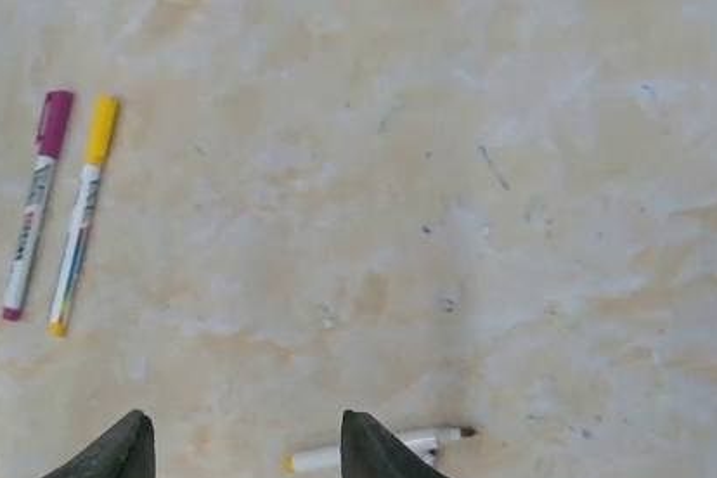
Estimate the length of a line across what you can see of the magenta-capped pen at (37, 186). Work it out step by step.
Physical size ≈ 14.0 cm
Edges: (5, 319), (61, 90)
Size in the image = √((61 - 5)² + (319 - 90)²) = 236 px
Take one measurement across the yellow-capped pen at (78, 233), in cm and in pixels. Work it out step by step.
Physical size ≈ 13.8 cm
Edges: (56, 334), (109, 97)
Size in the image = √((109 - 56)² + (334 - 97)²) = 243 px
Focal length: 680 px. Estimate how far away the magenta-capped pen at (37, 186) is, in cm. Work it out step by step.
Depth = focal length · physical size / size in the image = 680 · 14.0 / 236 = 40.3 cm
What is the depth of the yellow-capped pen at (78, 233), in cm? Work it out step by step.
Depth = focal length · physical size / size in the image = 680 · 13.8 / 243 = 38.6 cm
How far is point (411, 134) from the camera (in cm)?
31.5
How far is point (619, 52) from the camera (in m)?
0.280
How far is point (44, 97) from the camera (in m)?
0.419
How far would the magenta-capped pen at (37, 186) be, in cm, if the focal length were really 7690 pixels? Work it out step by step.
Depth = focal length · physical size / size in the image = 7690 · 14.0 / 236 = 456.2 cm
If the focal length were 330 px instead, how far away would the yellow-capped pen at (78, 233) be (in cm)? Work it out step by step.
Depth = focal length · physical size / size in the image = 330 · 13.8 / 243 = 18.7 cm
